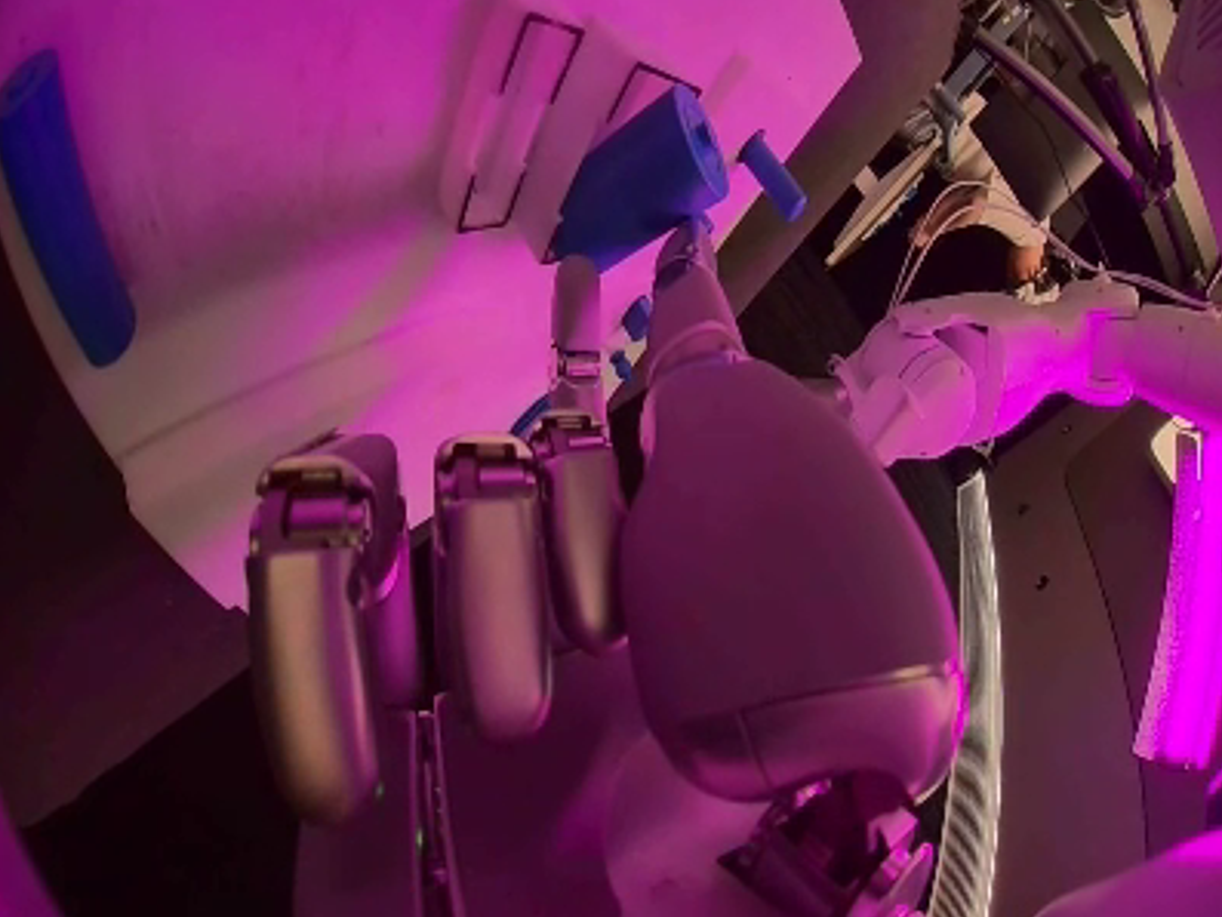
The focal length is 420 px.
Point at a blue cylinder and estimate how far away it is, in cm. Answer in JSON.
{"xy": [663, 167], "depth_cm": 11.3}
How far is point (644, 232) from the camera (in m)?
0.130
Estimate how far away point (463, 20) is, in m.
0.076
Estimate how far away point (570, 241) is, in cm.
13.6
